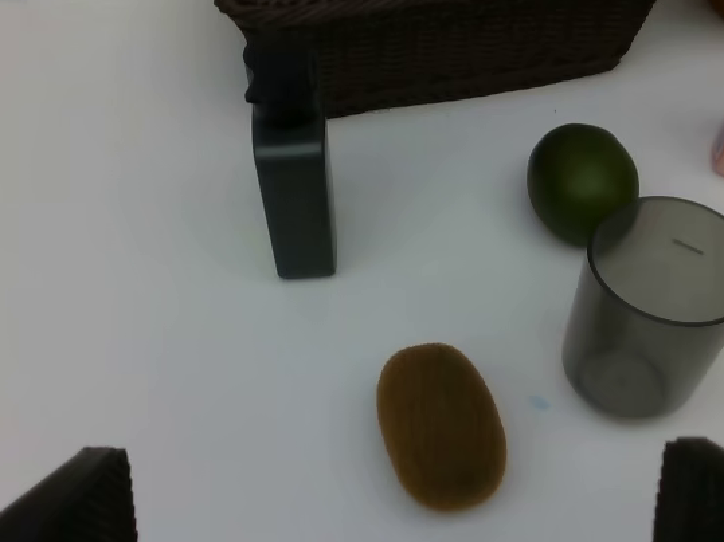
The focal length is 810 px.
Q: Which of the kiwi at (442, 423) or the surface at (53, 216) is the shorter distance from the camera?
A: kiwi at (442, 423)
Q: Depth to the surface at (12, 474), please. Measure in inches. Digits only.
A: 15.6
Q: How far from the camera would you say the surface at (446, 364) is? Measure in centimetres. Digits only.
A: 38.7
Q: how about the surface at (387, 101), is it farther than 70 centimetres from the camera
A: no
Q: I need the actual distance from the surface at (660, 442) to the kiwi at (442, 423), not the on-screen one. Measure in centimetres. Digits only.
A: 11.6
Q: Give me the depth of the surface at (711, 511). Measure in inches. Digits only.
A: 4.1
